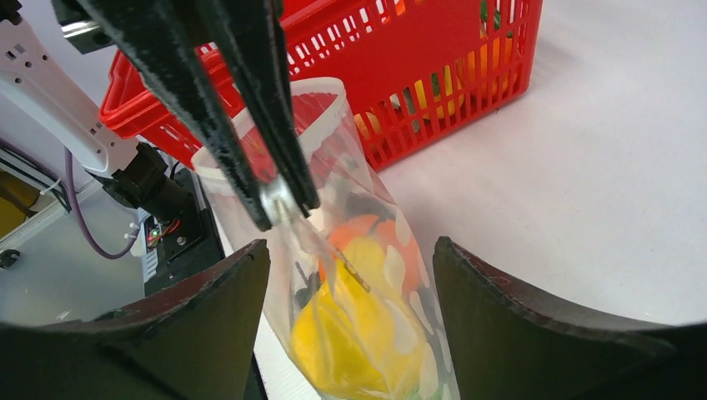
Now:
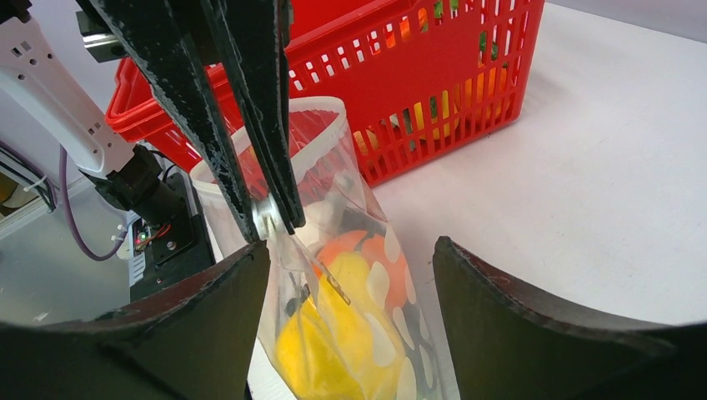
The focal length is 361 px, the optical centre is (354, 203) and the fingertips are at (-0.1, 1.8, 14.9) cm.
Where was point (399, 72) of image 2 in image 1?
[398, 47]
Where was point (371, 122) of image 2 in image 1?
[371, 104]
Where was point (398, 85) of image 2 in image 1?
[397, 62]
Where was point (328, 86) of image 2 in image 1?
[325, 66]
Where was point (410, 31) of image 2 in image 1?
[405, 4]
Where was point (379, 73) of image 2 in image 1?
[377, 50]
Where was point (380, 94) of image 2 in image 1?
[379, 73]
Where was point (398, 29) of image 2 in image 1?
[393, 4]
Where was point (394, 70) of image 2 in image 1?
[392, 46]
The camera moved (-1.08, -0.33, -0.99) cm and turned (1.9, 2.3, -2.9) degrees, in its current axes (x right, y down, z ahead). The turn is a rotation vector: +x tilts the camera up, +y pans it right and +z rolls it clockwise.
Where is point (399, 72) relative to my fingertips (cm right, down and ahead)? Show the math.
Same point in image 1: (398, 47)
Lens distortion: small
With the camera's turn undone = (398, 47) rotated by (-1.9, -2.3, 2.9) degrees = (390, 64)
Parallax in x = 390 - 399 = -9 px, too small to triangulate
Estimated depth ≈ 35.2 cm
Right of the camera ≈ 4.5 cm
Down from the camera ≈ -12.9 cm
Offset = (right, down, depth) - fingertips = (4.5, -12.9, 35.2) - (-0.1, 1.8, 14.9) = (4.6, -14.7, 20.3) cm
Would closing now pinch that exact spot? no
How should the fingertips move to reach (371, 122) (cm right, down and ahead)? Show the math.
Same point in image 1: (371, 104)
Lens distortion: small
With the camera's turn undone = (371, 104) rotated by (-1.9, -2.3, 2.9) degrees = (361, 117)
Parallax in x = 361 - 371 = -10 px
Pixels from centre = 361 - 354 = 7 px
Depth = (focal length × move right - pixels from centre × move ahead) / parallax = (361 × (-1.08) - 7 × (-0.99)) / (-10) = (-389.88 - (-6.93)) / (-10) = -382.95 / (-10) = 38.3 cm
Right of the camera = (x - centre x) × depth / focal length = (371 - 354) × 38.3 / 361 = 1.8 cm
Down from the camera = (y - centre y) × depth / focal length = (122 - 203) × 38.3 / 361 = -8.6 cm
Offset = (right, down, depth) - fingertips = (1.8, -8.6, 38.3) - (-0.1, 1.8, 14.9) = (1.9, -10.4, 23.4) cm
Would closing now pinch that exact spot? no
